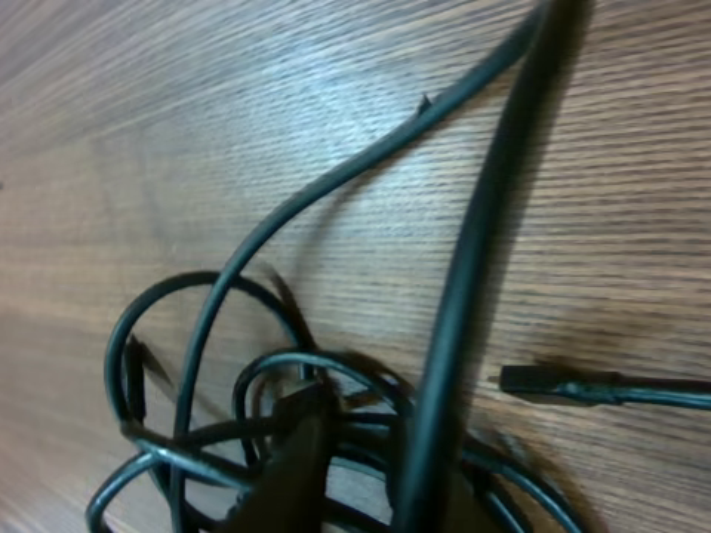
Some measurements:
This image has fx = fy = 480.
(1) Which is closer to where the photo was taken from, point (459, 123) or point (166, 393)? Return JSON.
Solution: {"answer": "point (459, 123)"}
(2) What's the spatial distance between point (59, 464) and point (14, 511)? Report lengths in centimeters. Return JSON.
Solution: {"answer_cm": 16.0}
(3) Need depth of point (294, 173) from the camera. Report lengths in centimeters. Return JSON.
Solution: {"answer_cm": 16.2}
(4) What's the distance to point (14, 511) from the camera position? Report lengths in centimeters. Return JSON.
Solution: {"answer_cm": 44.3}
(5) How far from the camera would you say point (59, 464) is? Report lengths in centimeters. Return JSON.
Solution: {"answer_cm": 34.9}
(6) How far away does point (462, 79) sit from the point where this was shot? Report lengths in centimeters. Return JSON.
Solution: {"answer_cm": 12.3}
